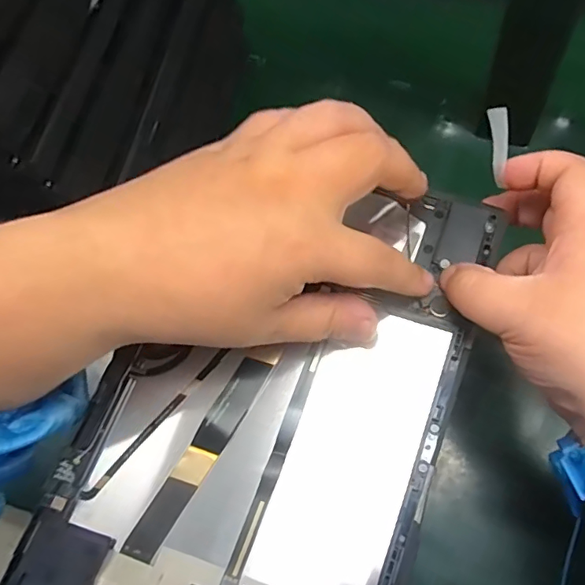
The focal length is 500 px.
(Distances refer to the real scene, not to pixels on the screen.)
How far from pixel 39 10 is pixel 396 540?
0.848 feet

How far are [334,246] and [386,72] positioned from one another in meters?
0.306

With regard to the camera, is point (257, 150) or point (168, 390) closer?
point (257, 150)

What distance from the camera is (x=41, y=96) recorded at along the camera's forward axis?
241 mm

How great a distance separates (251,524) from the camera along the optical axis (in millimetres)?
200

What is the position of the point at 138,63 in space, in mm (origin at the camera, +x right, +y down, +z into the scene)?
(-78, -118, 298)

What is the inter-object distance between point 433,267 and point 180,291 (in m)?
0.118

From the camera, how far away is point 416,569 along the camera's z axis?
0.869 feet

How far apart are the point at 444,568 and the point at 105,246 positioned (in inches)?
9.71

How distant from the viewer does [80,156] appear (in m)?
0.265

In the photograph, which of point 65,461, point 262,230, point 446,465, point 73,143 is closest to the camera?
point 262,230

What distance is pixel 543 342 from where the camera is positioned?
174mm

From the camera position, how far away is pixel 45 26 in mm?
239

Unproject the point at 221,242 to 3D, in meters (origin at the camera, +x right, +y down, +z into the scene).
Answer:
(-0.022, -0.016, 0.177)

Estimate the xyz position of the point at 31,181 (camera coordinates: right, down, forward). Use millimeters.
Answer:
(-110, -46, 245)

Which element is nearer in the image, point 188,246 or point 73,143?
point 188,246

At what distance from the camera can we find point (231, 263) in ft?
0.578

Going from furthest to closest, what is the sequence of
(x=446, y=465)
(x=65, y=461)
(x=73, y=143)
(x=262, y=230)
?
(x=446, y=465)
(x=73, y=143)
(x=65, y=461)
(x=262, y=230)

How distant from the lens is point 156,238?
0.180 m

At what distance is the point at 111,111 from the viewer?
0.282m

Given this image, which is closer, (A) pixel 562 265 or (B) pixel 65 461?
(A) pixel 562 265

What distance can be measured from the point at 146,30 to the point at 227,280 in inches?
7.57

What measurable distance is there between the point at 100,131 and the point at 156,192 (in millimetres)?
105
